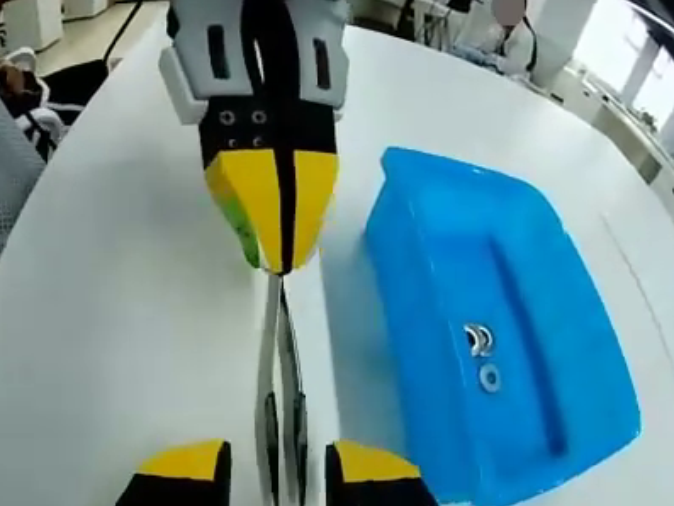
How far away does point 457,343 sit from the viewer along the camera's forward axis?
0.118 metres

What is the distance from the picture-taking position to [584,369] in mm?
157

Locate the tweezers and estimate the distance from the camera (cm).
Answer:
(279, 362), 14.6 cm

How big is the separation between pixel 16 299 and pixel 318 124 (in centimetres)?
16.4

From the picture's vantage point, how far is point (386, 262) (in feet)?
0.588

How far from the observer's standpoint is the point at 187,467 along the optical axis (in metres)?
0.076

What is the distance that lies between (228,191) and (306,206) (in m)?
0.030

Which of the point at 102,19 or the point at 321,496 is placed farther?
the point at 102,19

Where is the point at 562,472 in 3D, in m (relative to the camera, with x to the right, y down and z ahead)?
(0.088, 0.076, 0.094)

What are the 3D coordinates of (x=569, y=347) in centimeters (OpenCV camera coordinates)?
(13.7, 5.0, 17.0)

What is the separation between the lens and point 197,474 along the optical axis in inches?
2.93

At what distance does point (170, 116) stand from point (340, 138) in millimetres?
134

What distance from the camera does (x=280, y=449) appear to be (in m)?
0.122

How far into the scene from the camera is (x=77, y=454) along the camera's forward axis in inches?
3.65

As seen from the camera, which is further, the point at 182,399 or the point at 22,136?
the point at 22,136

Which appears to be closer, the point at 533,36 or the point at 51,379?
the point at 51,379

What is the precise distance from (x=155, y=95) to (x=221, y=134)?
0.206 metres

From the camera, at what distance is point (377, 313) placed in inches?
7.00
